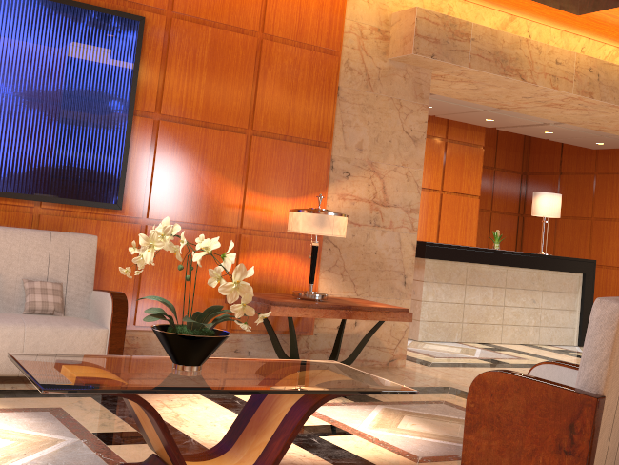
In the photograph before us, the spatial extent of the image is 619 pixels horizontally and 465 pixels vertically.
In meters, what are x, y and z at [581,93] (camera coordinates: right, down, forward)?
(2.71, -1.38, 8.35)

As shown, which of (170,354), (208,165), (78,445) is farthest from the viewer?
(208,165)

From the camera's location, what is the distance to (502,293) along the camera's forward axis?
10.6 meters

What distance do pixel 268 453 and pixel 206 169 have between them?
343cm

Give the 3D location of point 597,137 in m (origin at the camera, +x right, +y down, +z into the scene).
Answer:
(4.23, -1.39, 12.34)

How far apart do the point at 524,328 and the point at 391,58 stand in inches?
186

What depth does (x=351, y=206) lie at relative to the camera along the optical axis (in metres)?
7.39

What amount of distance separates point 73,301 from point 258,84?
2286 mm

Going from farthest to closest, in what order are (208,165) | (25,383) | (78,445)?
1. (208,165)
2. (25,383)
3. (78,445)

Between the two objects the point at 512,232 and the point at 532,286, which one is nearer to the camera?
the point at 532,286

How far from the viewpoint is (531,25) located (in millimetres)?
8445

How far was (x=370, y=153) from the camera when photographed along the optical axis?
747 centimetres

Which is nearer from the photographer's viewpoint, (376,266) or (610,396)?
(610,396)

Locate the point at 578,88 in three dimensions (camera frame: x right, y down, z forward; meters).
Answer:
(2.68, -1.43, 8.32)

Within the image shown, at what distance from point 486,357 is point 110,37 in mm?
5235

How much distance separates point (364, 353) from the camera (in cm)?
754

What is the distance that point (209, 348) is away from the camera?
3.48m

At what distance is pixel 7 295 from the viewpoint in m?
5.54

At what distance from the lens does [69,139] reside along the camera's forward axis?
5.96m

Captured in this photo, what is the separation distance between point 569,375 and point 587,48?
570cm

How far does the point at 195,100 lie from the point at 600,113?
490 centimetres

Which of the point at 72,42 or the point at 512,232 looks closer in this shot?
the point at 72,42

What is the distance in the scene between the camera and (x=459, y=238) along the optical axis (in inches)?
517
